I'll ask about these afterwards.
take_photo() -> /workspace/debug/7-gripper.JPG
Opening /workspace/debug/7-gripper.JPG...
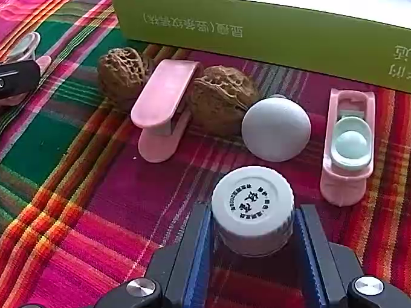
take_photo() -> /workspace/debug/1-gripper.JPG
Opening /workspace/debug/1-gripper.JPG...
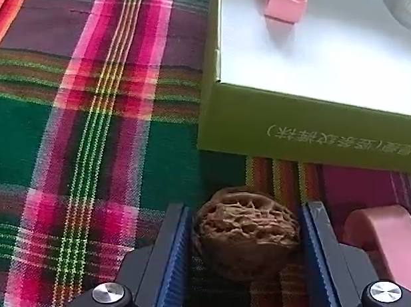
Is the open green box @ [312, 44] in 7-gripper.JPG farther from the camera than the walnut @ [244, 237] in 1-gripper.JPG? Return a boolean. True
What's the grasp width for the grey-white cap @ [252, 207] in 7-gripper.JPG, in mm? 26
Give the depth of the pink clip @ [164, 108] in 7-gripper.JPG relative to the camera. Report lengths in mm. 142
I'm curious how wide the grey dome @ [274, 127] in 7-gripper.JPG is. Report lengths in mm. 25
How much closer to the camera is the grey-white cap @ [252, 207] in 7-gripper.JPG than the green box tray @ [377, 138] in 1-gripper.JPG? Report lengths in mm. 27
